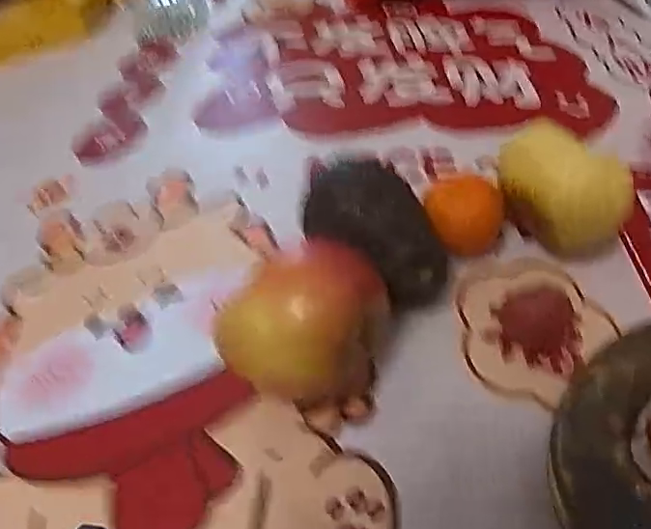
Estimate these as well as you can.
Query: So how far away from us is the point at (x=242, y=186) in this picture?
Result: around 359 mm
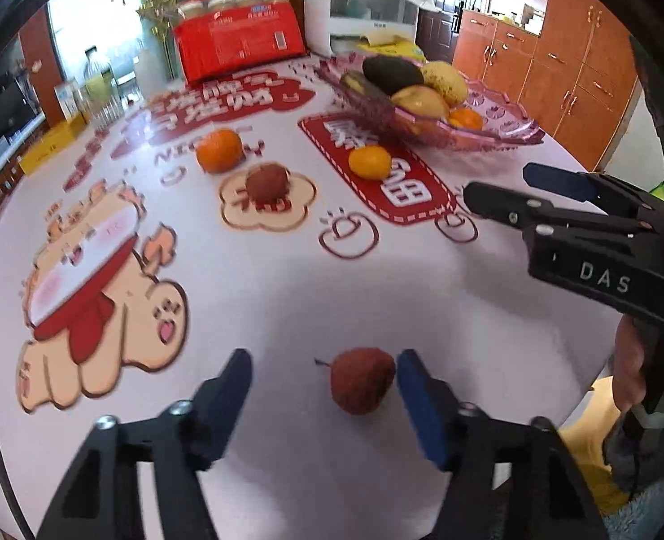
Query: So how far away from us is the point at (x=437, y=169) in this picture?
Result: around 257 mm
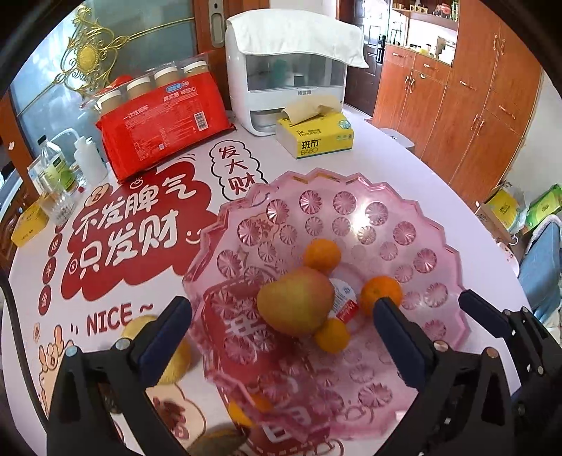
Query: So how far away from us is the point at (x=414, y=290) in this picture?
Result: around 202 mm
